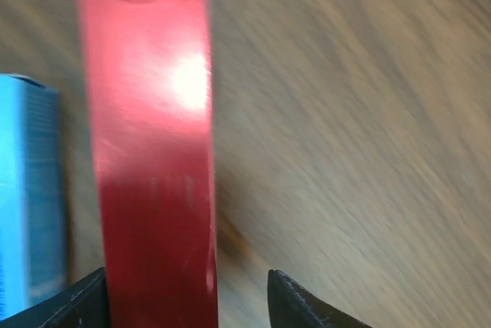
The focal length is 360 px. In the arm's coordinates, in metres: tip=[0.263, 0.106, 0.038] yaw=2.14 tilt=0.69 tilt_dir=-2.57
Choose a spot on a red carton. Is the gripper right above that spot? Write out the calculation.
Red carton: at (146, 40)
Going straight down, the gripper lands at: (190, 277)
Gap right in the picture ~ -0.011 m
Gap up in the picture ~ 0.082 m
Picture right, in the arm's axes = (cos(yaw), sin(yaw)) = (cos(2.14), sin(2.14)) = (-0.539, 0.842)
Picture up, in the arm's axes = (-sin(yaw), cos(yaw)) = (-0.842, -0.539)
Move = gap right * picture right + gap up * picture up = -0.011 * (-0.539, 0.842) + 0.082 * (-0.842, -0.539) = (-0.063, -0.053) m
Target = tip + move = (0.263, 0.106) + (-0.063, -0.053) = (0.200, 0.053) m
Length of the move = sqrt((-0.063)**2 + (-0.053)**2) = 0.082 m
Lined up (within 0.02 m)? 0.082 >= 0.02, so no
